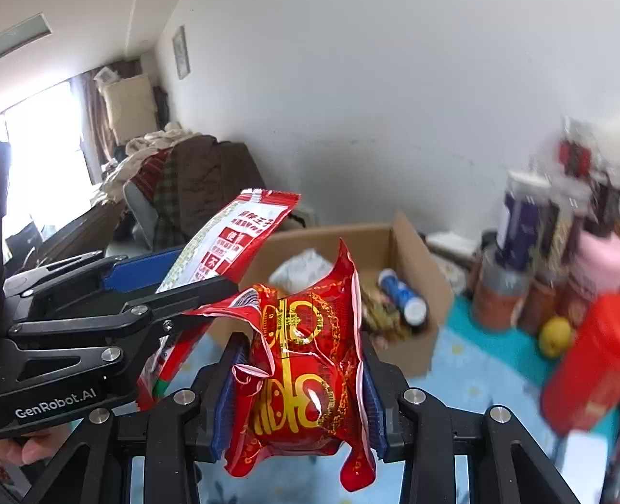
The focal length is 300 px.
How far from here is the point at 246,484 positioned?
0.227 m

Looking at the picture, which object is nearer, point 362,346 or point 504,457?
point 504,457

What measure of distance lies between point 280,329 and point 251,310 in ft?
0.042

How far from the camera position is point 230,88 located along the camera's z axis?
1.235 meters

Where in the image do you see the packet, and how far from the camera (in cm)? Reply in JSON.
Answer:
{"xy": [228, 249], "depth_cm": 14.2}

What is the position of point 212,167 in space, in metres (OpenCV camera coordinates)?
(-0.312, -0.273, 0.889)

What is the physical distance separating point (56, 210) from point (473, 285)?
13.010 ft

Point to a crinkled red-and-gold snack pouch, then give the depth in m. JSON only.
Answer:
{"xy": [305, 374], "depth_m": 0.092}

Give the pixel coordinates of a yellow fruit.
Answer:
(555, 335)

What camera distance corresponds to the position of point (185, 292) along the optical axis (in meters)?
0.117

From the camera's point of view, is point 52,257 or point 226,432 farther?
point 52,257

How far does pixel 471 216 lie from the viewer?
551 mm

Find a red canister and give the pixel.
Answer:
[600,360]

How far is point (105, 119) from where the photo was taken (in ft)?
7.832

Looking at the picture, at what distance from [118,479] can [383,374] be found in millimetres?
85

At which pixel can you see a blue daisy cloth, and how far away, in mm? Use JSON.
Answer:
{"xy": [473, 374], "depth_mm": 312}

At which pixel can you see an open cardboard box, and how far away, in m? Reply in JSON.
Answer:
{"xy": [407, 269], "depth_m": 0.406}

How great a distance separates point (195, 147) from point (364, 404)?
3.175 feet

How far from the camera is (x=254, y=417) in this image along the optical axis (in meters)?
0.091

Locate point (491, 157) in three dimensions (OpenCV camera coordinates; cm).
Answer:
(34.3, -17.9, 46.5)

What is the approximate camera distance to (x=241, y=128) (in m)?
1.300

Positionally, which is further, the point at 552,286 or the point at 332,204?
the point at 332,204

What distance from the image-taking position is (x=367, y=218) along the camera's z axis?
84.1 cm
